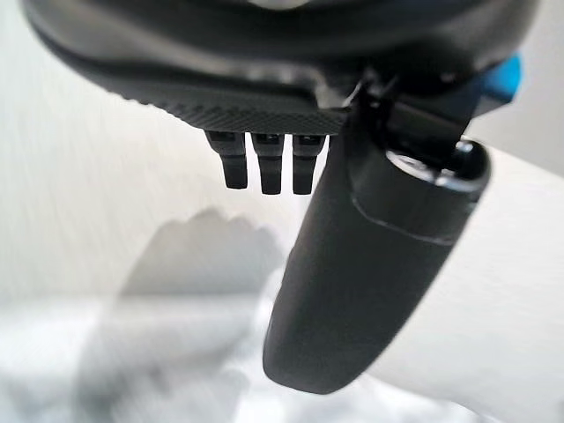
> how far away is the spot at (265, 128) from the camera in this shot
I need it in inches. Digits only.
3
> Would you say the spot at (292, 367) is behind the spot at (329, 306), depth-wise, from the camera's view? (yes/no)
Yes
> Please report the distance between the lens and the spot at (300, 129). I need it in inches. Digits only.
3
> Tell me the distance from the viewpoint to the spot at (189, 48). I need it in inches. Digits only.
2
> How far is the spot at (300, 129) to the spot at (292, 367), in inches? Digits only.
3
